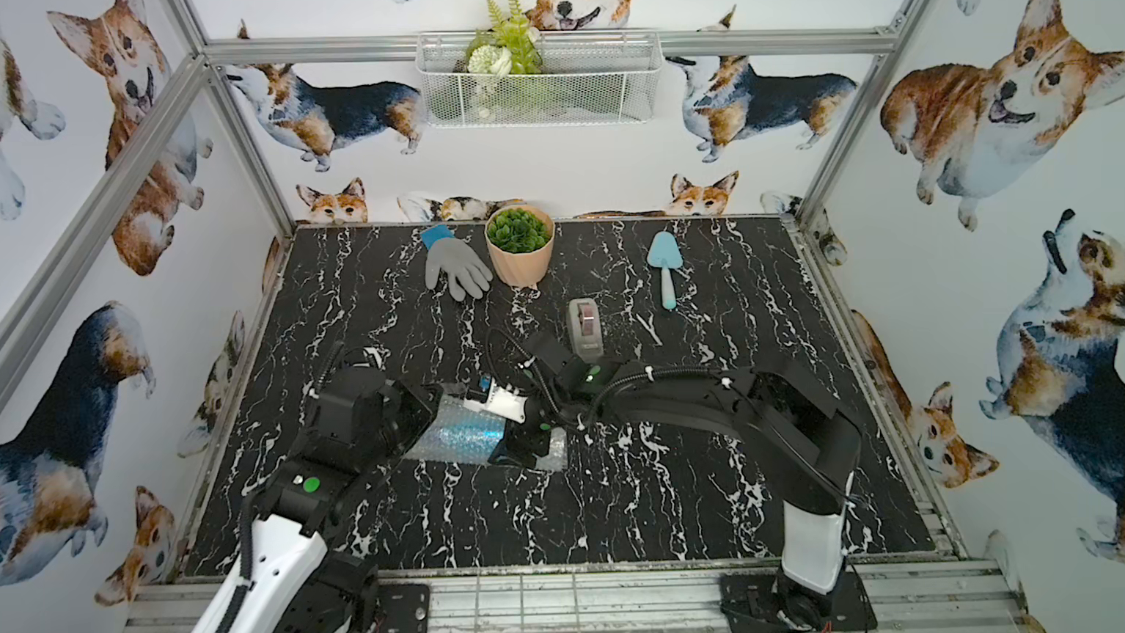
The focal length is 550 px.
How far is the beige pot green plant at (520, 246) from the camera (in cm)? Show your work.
Actual size ≈ 12.4 cm
Endpoints: (487, 246), (552, 246)
Size in pixels = 552 - 487 = 65 px
Distance from the camera = focal length · actual size / size in pixels = 550 · 12.4 / 65 = 104.9 cm
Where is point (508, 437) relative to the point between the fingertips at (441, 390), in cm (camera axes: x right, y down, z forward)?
9.6, 6.3, -1.3
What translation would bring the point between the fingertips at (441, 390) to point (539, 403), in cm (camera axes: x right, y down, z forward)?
13.9, 1.5, -1.5
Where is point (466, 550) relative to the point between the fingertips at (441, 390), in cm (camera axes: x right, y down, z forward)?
3.2, 24.2, 2.5
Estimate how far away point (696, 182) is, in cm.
122.4
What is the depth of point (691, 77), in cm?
103.0
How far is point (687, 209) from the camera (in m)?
1.273
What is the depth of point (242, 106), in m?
1.041
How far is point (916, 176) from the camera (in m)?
0.940
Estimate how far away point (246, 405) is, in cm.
96.5
